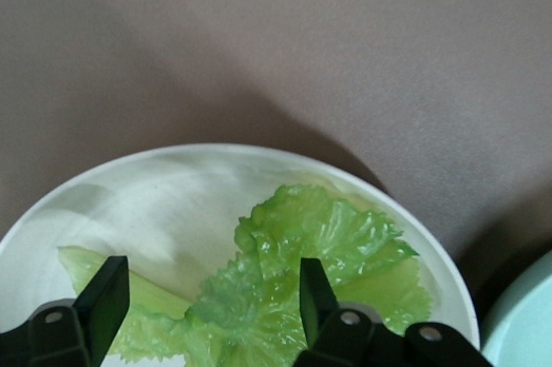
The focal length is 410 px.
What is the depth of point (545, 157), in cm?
18.1
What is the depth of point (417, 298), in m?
0.174
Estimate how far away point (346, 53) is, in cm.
17.0
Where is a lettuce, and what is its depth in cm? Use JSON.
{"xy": [239, 335], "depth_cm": 17.9}
